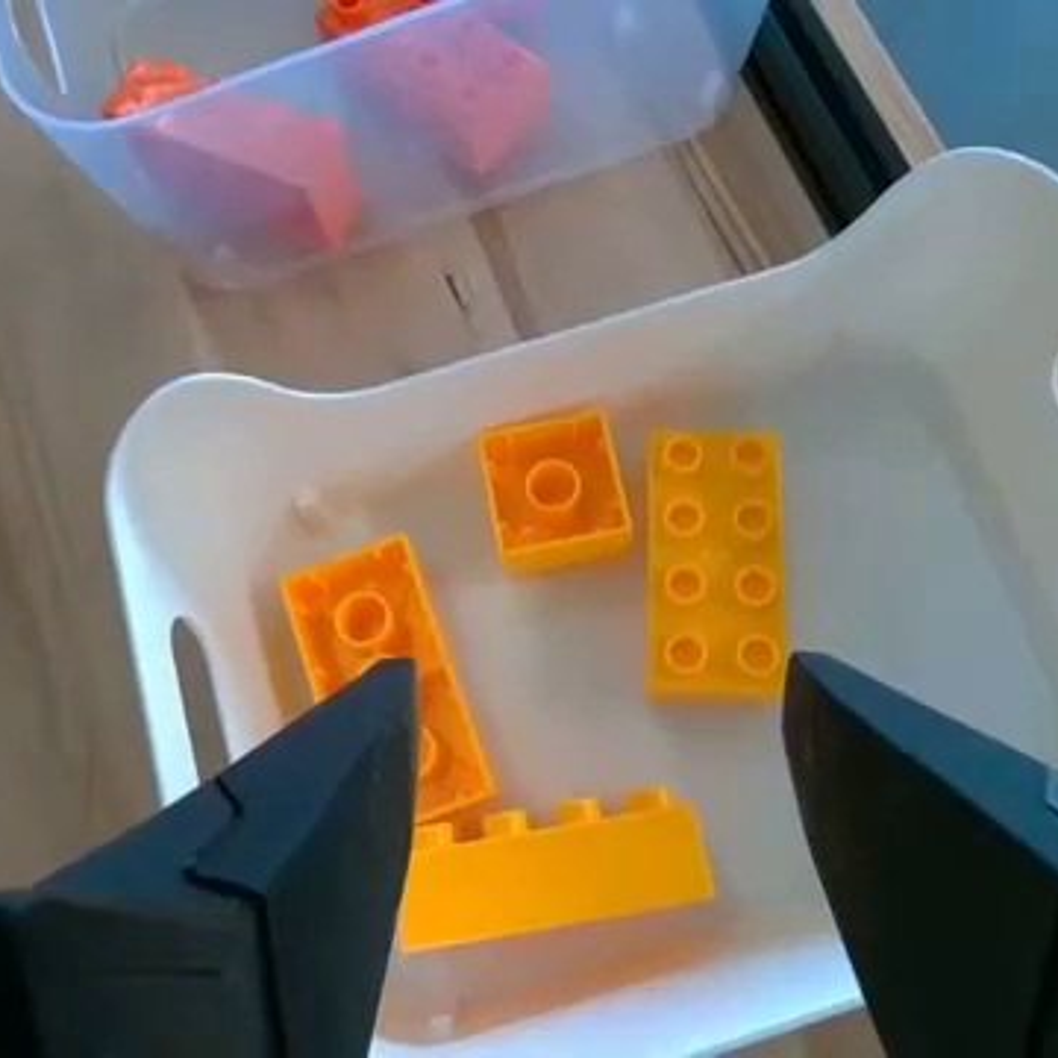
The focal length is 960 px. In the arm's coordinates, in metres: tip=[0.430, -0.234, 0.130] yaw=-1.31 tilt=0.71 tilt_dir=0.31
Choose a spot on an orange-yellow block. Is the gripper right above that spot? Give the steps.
Orange-yellow block: pixel (506, 883)
Where the gripper would land: (588, 790)
Gap right in the picture ≈ -0.017 m
Gap up in the picture ≈ -0.021 m
Picture right, in the arm's axes = (cos(yaw), sin(yaw)) = (cos(-1.31), sin(-1.31)) = (0.258, -0.966)
Picture up, in the arm's axes = (-sin(yaw), cos(yaw)) = (0.966, 0.258)
Move = gap right * picture right + gap up * picture up = -0.017 * (0.258, -0.966) + (-0.021) * (0.966, 0.258) = (-0.025, 0.011) m
Target = tip + move = (0.430, -0.234) + (-0.025, 0.011) = (0.405, -0.223) m
Length of the move = sqrt((-0.025)^2 + 0.011^2) = 0.027 m
Lined up (within 0.02 m)? 0.027 >= 0.02, so no
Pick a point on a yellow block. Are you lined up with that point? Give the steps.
Yellow block: pixel (715, 471)
Where the gripper would land: (588, 790)
Gap right in the picture ≈ 0.033 m
Gap up in the picture ≈ 0.073 m
Picture right, in the arm's axes = (cos(yaw), sin(yaw)) = (cos(-1.31), sin(-1.31)) = (0.258, -0.966)
Picture up, in the arm's axes = (-sin(yaw), cos(yaw)) = (0.966, 0.258)
Move = gap right * picture right + gap up * picture up = 0.033 * (0.258, -0.966) + 0.073 * (0.966, 0.258) = (0.079, -0.013) m
Target = tip + move = (0.430, -0.234) + (0.079, -0.013) = (0.509, -0.247) m
Length of the move = sqrt(0.079^2 + (-0.013)^2) = 0.080 m
Lined up (within 0.02 m)? 0.080 >= 0.02, so no
